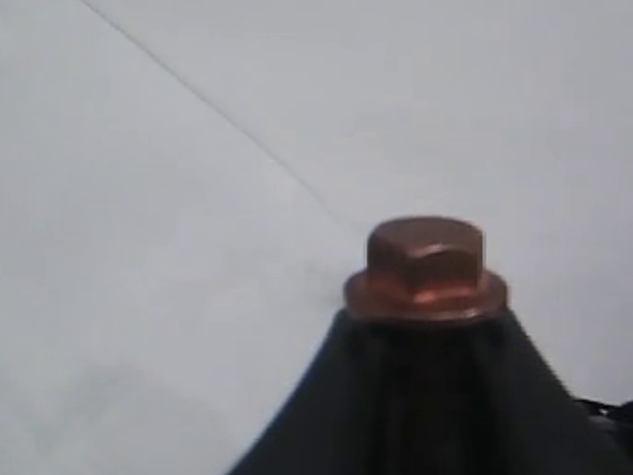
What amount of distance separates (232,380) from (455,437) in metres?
0.418

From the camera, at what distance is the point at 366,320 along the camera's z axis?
0.110 metres

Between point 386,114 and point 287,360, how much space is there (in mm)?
210

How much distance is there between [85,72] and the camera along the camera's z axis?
66.1 cm

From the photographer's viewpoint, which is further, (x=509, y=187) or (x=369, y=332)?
(x=509, y=187)

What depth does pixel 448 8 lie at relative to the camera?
2.055ft

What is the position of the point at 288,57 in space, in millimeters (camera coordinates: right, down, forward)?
(-22, -136, 684)

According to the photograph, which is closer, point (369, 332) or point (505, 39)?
point (369, 332)

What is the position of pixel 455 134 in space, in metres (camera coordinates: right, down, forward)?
(0.101, -0.074, 0.653)

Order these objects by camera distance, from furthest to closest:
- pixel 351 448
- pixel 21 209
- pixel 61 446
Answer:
pixel 21 209, pixel 61 446, pixel 351 448

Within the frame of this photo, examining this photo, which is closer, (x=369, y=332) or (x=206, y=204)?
(x=369, y=332)

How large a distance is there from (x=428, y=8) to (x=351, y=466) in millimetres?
584

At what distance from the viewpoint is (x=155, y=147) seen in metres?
0.639

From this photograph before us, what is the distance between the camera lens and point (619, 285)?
641mm

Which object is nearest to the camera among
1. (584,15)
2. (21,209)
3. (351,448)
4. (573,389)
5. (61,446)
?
(351,448)

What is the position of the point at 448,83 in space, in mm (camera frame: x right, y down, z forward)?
(95, -111, 643)

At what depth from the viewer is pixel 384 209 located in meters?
0.692

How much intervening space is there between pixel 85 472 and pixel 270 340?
0.158 m

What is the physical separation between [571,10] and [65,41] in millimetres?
365

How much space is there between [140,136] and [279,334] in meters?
0.178

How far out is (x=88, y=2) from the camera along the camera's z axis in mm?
734

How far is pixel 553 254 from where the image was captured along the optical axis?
0.653 m

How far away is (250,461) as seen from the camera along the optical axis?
8.4 cm
